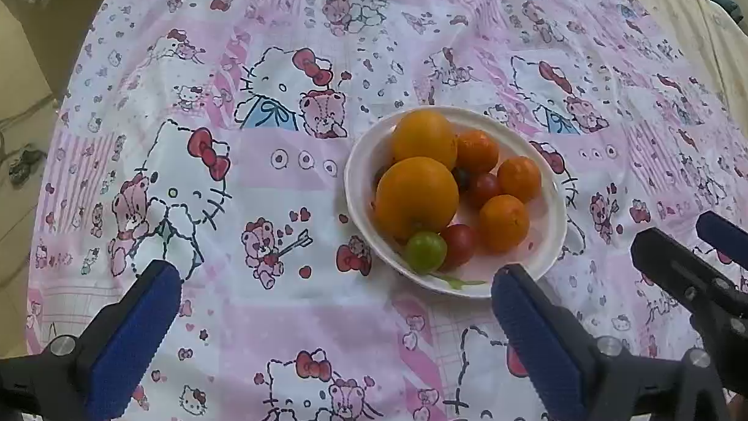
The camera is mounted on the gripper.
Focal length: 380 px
> If you stood in front of the camera facing into its lens, which hand would be on the side of the white plate at column 541, row 245: right or left? Answer in JSON.
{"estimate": "left"}
> Which vertical edge of the picture, right or left, is nearest to the white plate at column 541, row 245? Answer in JSON.
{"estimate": "right"}
